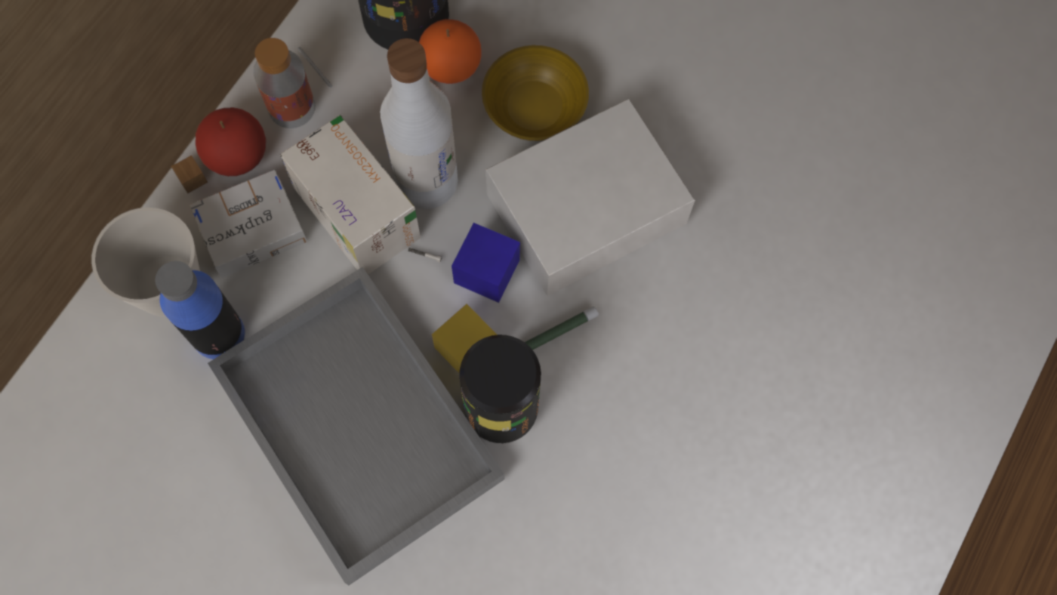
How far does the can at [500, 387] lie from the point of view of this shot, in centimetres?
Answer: 94.1 centimetres
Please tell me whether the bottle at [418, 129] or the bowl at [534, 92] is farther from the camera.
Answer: the bowl
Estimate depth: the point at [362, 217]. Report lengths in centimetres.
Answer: 103.8 centimetres
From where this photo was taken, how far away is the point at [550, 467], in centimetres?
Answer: 104.4 centimetres
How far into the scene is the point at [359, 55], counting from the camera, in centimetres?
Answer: 117.6 centimetres
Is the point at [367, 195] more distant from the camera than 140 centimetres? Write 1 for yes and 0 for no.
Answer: 0
